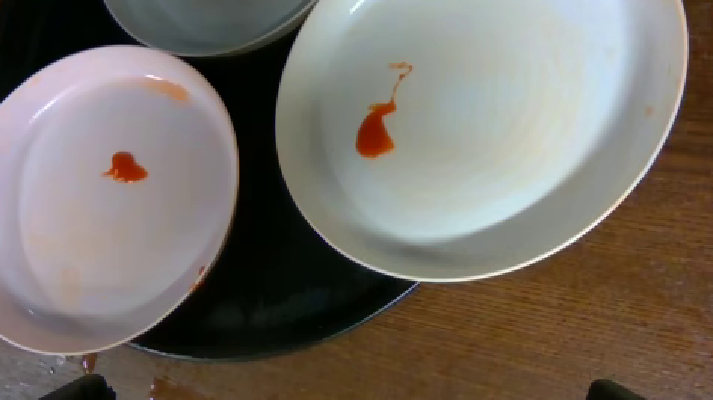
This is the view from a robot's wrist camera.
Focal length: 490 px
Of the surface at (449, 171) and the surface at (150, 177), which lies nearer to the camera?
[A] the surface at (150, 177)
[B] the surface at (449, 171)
[B] the surface at (449, 171)
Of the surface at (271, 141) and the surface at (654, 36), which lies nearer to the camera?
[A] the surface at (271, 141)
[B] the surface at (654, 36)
[B] the surface at (654, 36)
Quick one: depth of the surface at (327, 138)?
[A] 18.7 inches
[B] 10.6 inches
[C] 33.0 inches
[B] 10.6 inches
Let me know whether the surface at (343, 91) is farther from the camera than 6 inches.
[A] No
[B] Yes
[B] Yes
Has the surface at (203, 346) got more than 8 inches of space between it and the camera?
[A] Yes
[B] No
[A] Yes
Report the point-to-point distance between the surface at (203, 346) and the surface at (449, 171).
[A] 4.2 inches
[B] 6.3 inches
[B] 6.3 inches
